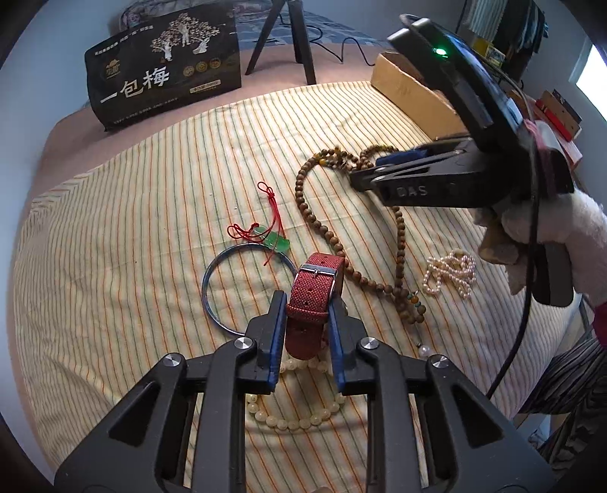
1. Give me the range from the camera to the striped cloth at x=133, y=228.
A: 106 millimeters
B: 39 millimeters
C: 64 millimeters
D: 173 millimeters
D
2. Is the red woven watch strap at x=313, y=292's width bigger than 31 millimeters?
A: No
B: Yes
A
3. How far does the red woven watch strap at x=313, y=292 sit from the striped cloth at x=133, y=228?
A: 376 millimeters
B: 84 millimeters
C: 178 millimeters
C
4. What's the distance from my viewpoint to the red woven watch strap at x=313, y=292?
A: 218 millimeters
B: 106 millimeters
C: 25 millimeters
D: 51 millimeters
B
